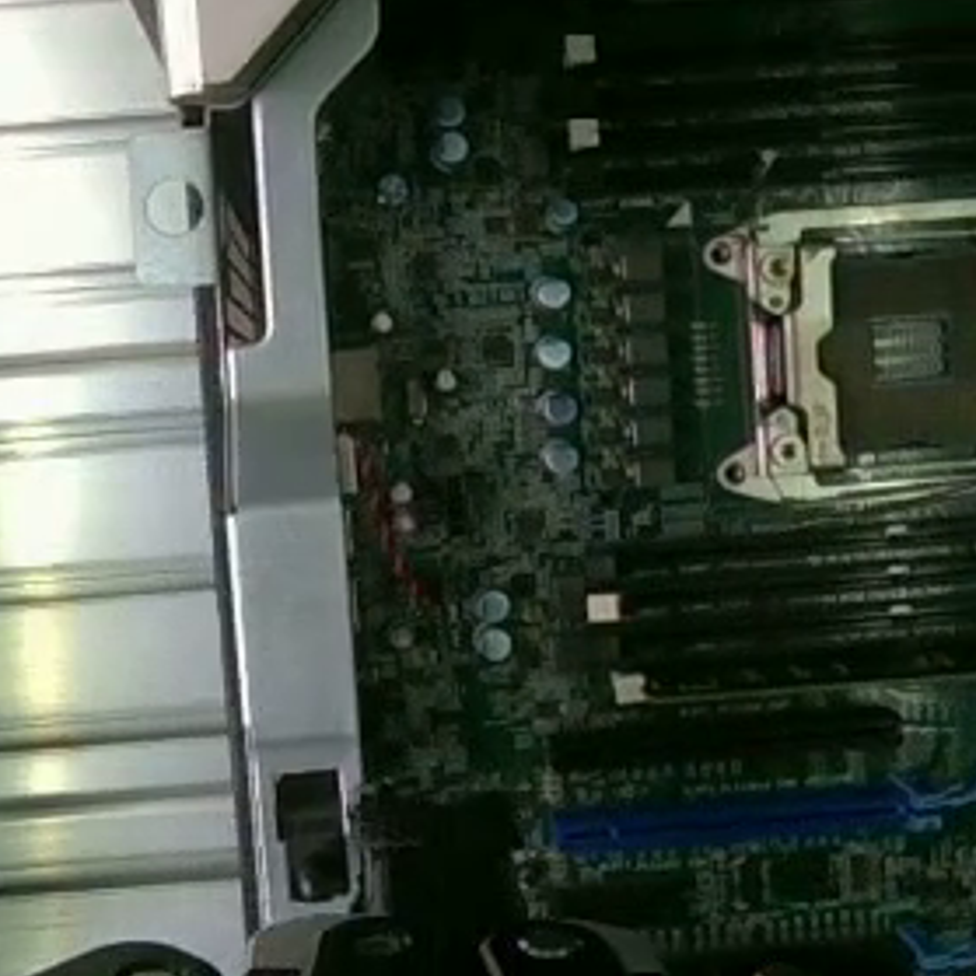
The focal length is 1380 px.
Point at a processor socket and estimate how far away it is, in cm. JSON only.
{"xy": [907, 323], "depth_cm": 34.9}
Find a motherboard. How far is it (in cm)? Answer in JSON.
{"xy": [893, 418], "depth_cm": 35.0}
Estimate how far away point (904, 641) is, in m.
0.352
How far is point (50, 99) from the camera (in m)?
0.363
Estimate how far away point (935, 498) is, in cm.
35.1
